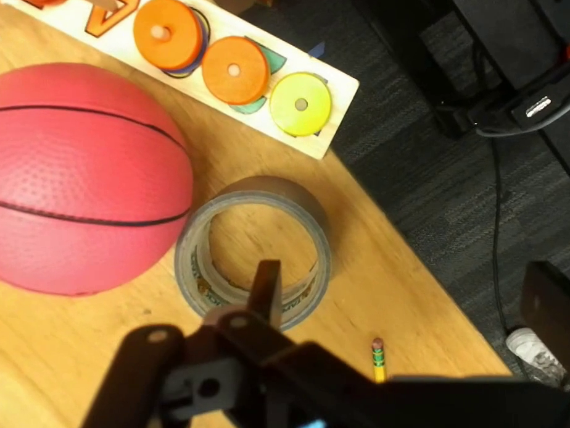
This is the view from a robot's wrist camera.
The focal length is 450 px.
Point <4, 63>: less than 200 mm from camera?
no
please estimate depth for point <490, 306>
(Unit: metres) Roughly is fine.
1.25 m
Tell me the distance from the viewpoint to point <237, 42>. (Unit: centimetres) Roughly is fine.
25 cm
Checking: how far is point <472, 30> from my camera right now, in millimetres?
346 mm
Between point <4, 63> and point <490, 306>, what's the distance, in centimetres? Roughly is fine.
126 cm
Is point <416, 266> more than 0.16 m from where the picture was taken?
yes
